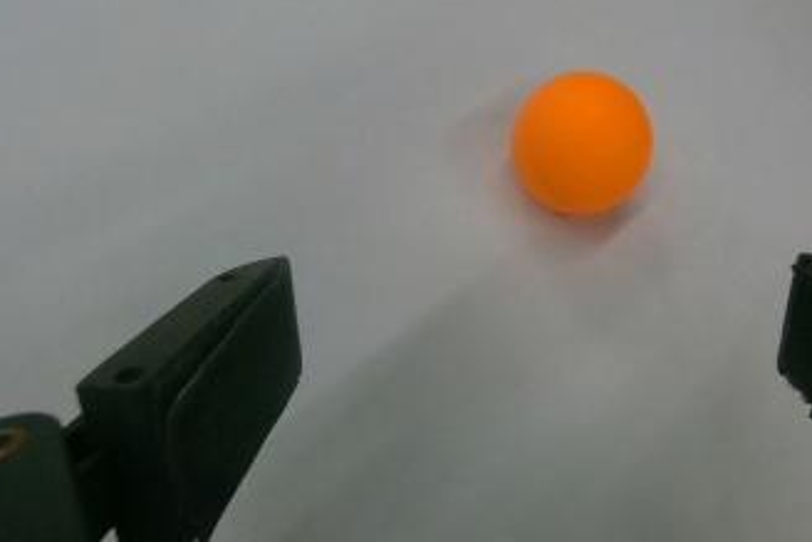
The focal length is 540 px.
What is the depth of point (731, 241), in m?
0.171
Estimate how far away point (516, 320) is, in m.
0.150
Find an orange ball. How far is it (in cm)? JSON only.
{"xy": [583, 134], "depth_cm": 13.8}
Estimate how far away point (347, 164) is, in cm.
16.3
